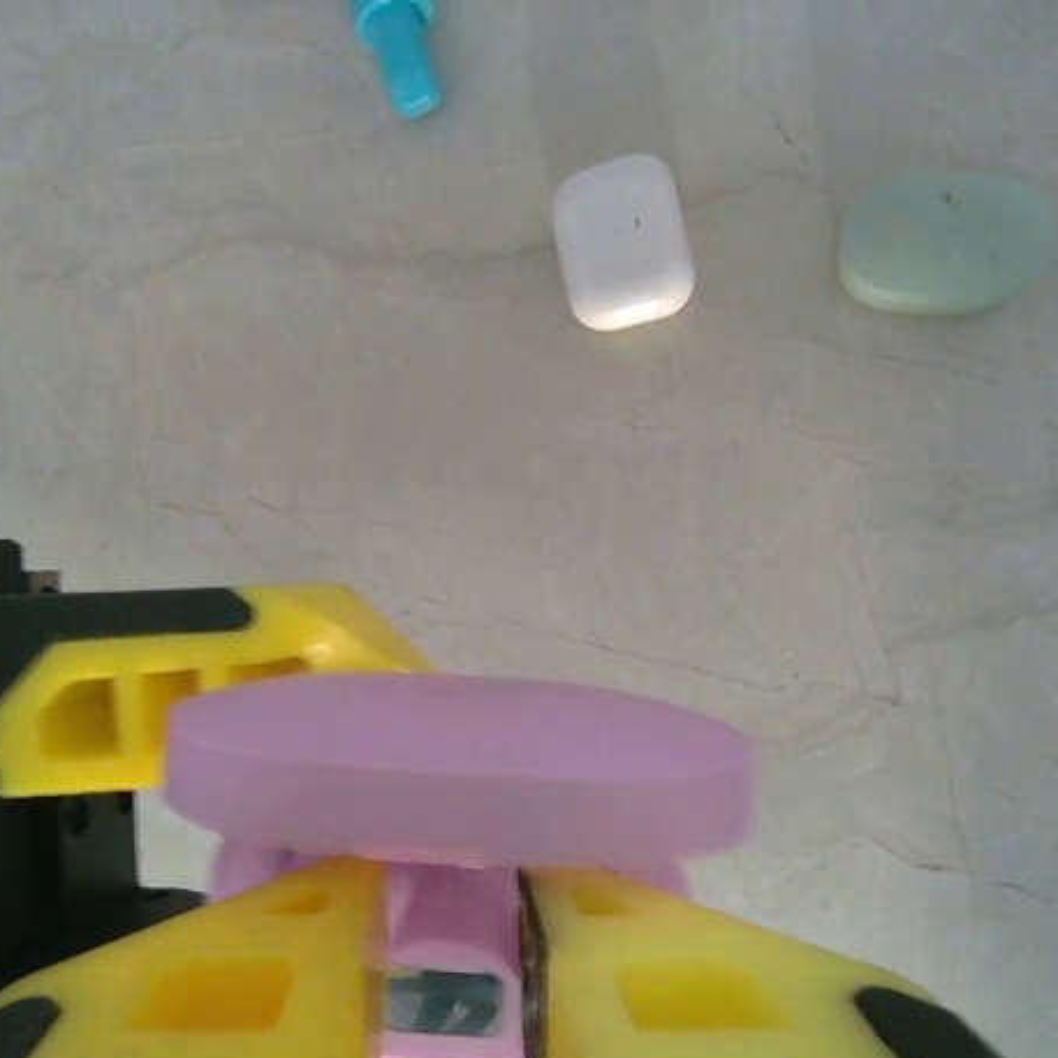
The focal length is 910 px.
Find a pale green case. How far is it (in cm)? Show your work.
Pixel: (948, 239)
Endpoints: (945, 172), (945, 316)
Apparent size = 316 - 172 = 144 px
Actual size ≈ 4.4 cm
Distance = focal length × actual size / apparent size = 910 × 4.4 / 144 = 27.8 cm
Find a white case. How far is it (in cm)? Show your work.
Pixel: (623, 241)
Endpoints: (602, 165), (641, 323)
Apparent size = √((641 - 602)² + (323 - 165)²) = 163 px
Actual size ≈ 5.7 cm
Distance = focal length × actual size / apparent size = 910 × 5.7 / 163 = 31.8 cm
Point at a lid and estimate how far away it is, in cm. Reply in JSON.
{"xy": [459, 765], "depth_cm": 7.6}
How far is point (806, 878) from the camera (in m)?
0.302
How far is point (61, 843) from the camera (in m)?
0.154
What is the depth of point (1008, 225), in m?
0.276
